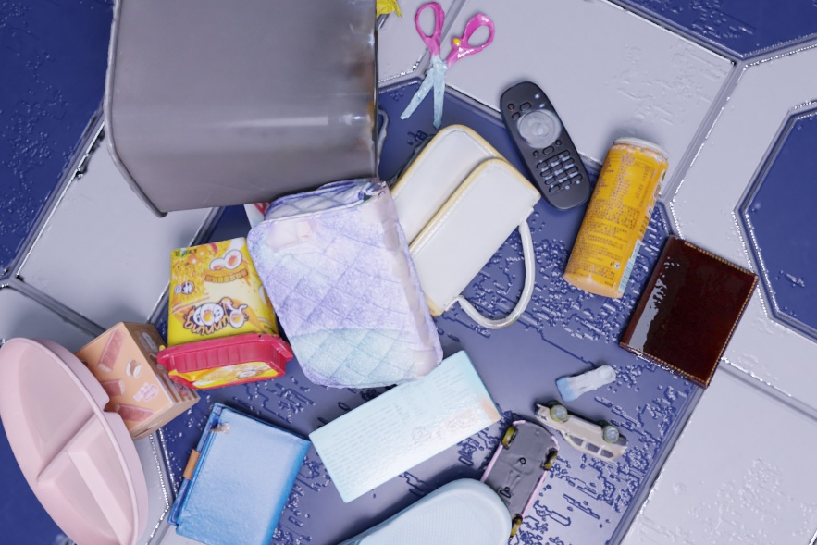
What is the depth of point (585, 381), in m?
0.81
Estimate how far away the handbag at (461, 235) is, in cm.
82.1
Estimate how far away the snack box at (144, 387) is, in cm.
82.7
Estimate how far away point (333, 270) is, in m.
0.74
